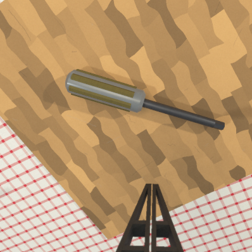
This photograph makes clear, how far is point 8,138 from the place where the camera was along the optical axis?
0.245 metres

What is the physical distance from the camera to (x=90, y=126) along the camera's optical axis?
0.222 meters

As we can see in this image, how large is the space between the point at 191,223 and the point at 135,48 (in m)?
0.215

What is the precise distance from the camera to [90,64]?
19.8cm

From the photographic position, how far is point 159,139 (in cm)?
21.4

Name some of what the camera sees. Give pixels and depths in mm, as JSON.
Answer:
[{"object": "screwdriver", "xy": [125, 97], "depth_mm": 181}]

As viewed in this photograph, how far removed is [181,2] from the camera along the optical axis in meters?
0.166

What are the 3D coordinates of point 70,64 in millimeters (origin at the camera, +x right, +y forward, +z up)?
(-52, 201, 59)

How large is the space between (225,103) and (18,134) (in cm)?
21.9

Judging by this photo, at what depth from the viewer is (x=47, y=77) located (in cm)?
21.0

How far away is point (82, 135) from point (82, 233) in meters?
0.141

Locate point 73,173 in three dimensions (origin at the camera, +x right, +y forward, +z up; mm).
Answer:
(-58, 246, -53)

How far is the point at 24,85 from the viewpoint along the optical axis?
21.6 cm

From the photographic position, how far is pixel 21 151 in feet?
0.816

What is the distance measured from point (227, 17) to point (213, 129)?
0.105 meters
